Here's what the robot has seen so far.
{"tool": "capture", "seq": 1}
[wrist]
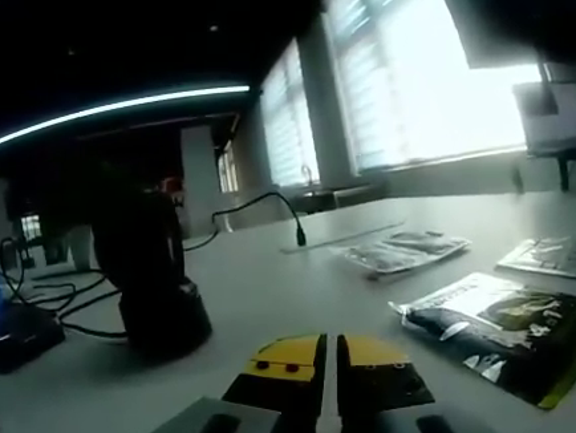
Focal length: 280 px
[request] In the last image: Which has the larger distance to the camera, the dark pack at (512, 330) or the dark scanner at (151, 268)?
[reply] the dark scanner
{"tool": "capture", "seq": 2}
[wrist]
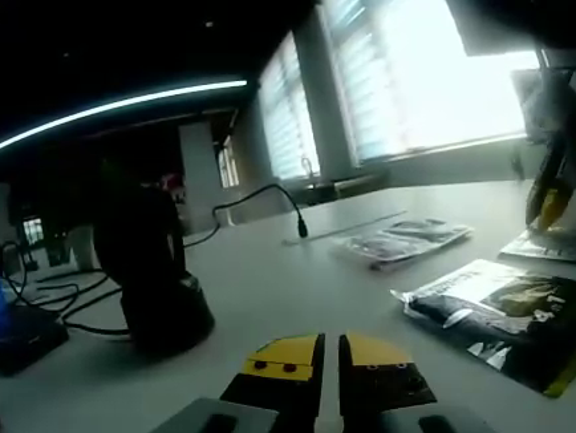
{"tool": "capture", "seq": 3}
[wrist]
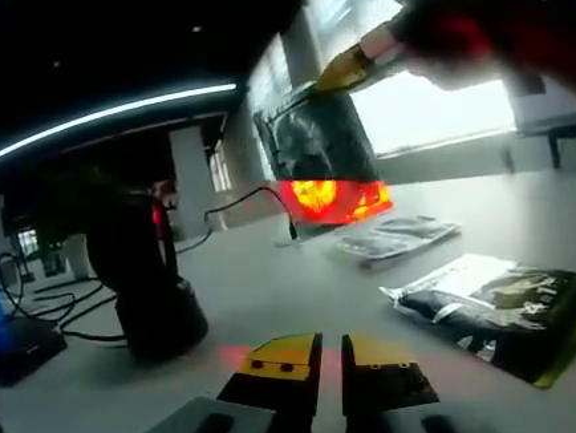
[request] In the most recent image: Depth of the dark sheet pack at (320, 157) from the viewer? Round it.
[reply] 0.3 meters
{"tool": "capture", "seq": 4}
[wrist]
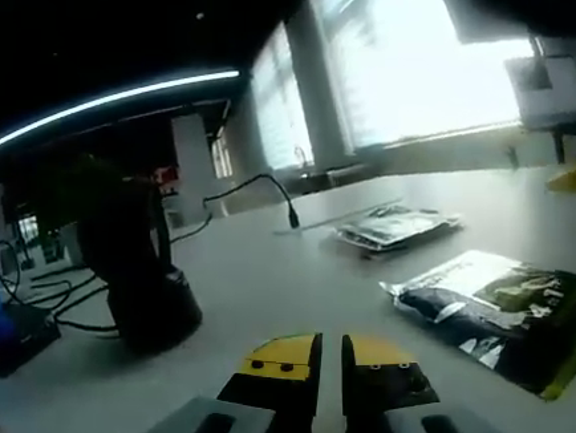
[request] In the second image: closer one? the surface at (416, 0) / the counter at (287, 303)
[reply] the counter at (287, 303)
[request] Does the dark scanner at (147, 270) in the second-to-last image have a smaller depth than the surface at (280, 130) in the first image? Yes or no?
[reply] yes
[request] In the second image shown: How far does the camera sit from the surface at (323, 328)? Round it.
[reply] 0.2 meters
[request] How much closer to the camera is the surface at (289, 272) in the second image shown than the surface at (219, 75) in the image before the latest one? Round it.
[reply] 3.4 meters
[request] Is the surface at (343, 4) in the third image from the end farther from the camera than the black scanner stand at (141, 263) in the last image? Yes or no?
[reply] yes
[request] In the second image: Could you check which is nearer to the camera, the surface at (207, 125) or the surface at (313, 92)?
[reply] the surface at (313, 92)
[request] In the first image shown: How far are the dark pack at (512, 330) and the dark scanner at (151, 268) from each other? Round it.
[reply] 0.3 meters
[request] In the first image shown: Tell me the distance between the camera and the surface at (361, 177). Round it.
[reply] 2.2 meters
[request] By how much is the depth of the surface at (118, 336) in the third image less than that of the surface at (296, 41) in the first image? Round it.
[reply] 2.6 meters
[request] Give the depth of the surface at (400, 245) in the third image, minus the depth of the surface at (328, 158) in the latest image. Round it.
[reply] -2.2 meters
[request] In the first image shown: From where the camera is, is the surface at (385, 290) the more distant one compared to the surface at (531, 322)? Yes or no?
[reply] yes
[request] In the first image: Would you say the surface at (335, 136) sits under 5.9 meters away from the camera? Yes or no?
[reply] yes
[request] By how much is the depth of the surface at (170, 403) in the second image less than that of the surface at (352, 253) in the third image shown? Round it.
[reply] 0.2 meters
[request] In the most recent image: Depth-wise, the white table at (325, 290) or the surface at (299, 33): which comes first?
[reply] the white table at (325, 290)
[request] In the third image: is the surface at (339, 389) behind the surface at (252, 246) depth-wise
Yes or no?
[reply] no
